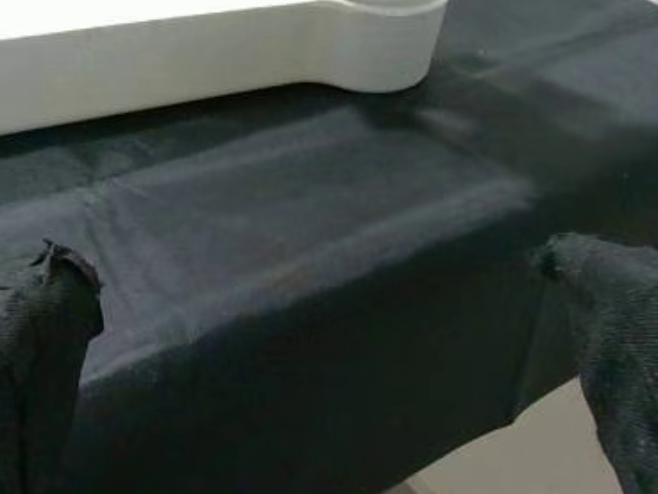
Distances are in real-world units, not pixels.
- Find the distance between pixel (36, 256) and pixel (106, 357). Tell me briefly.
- About 95 millimetres.
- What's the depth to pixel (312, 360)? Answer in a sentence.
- Pixel (312, 360) sits about 214 millimetres away.
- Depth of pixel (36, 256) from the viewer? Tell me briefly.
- Close to 89 millimetres.
